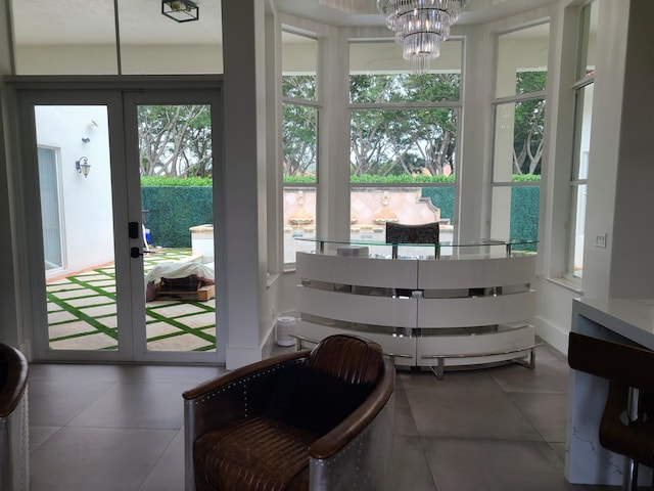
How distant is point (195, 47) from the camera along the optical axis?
3783 mm

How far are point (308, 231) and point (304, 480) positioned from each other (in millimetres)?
4235

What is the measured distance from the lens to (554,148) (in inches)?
188

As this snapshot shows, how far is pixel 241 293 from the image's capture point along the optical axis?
12.5ft

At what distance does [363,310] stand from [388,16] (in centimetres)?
254

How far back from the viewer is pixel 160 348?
4.11 meters

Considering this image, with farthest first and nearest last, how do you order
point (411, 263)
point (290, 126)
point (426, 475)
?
1. point (290, 126)
2. point (411, 263)
3. point (426, 475)

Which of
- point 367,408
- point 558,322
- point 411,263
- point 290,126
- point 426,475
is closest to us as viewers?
point 367,408

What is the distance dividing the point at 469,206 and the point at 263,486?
4794mm

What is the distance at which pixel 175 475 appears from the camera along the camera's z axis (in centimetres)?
243

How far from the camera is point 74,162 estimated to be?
391 centimetres

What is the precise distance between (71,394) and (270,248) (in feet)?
8.13

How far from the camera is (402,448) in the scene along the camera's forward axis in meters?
2.71

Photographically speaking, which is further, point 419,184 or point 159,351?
point 419,184

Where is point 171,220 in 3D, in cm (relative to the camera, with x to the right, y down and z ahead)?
(-139, -22, 395)

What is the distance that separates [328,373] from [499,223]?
4.19 metres

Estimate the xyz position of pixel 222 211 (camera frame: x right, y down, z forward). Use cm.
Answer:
(-93, -30, 393)

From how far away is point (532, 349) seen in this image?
4.01 metres

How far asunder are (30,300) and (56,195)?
989mm

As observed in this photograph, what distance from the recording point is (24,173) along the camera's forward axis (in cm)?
392

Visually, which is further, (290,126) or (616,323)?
(290,126)

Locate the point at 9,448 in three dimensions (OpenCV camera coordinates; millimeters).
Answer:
(-1324, 847, 1844)

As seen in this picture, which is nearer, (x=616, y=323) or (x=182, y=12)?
(x=616, y=323)
